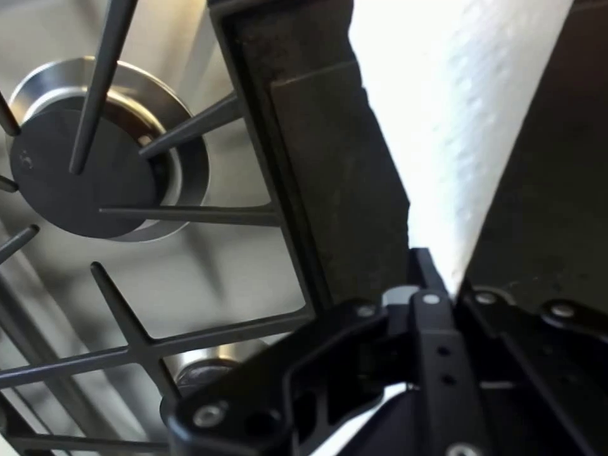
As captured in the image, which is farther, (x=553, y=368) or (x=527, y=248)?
(x=527, y=248)

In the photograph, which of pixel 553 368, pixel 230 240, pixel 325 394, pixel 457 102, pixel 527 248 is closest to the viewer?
pixel 553 368

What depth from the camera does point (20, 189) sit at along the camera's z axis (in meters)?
0.30

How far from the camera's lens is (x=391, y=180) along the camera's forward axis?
0.23 metres

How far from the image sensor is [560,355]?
91mm

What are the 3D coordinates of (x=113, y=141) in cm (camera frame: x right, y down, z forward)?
(-11.2, -5.1, 28.7)

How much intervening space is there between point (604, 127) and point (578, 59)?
1.50 inches

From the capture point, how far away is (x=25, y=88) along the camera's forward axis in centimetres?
31.2

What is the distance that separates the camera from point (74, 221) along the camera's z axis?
0.31m

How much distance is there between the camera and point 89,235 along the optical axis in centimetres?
32.2

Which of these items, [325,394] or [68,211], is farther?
[68,211]

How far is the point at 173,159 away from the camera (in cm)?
32.5

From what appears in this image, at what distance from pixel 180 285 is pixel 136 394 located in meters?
0.11

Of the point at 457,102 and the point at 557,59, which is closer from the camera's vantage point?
the point at 457,102

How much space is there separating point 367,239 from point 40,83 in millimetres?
230

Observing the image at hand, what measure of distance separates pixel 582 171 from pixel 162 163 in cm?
25.4

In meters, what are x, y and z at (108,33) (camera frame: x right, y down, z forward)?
(-0.092, -0.092, 0.230)

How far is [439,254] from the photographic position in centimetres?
14.1

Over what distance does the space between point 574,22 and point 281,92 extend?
131 mm

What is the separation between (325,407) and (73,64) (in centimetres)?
28.3

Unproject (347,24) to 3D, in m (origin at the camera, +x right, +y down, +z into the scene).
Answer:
(0.019, -0.087, 0.197)

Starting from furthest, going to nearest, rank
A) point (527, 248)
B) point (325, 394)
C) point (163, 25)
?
point (163, 25) > point (527, 248) > point (325, 394)

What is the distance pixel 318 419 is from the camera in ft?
0.34
